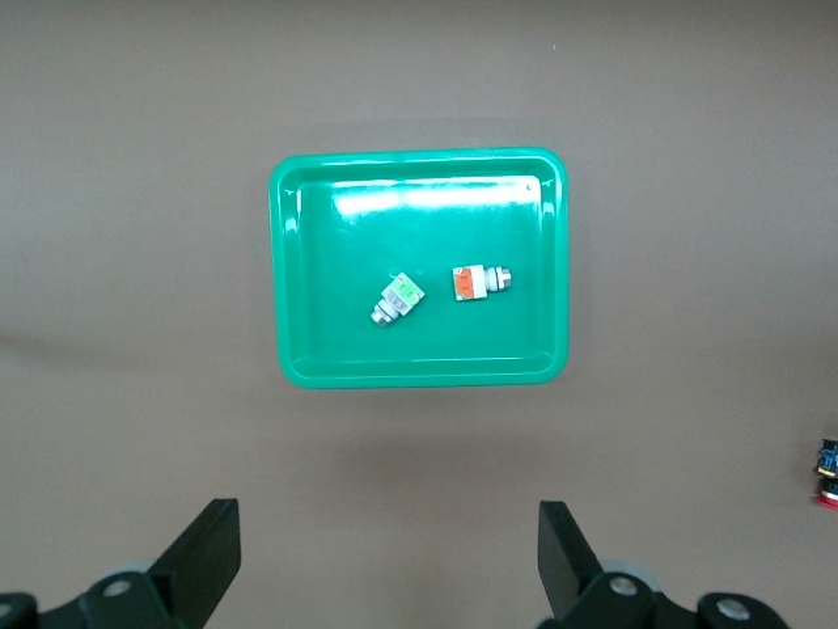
[request] Tell me how wide the green tray is. (Unit: centimetres) A rough figure will do. Digits only.
[reply] 33
[request] How far away from the viewer does the green tray sit? (Unit: centimetres) A rough figure will do. Digits only.
[reply] 59
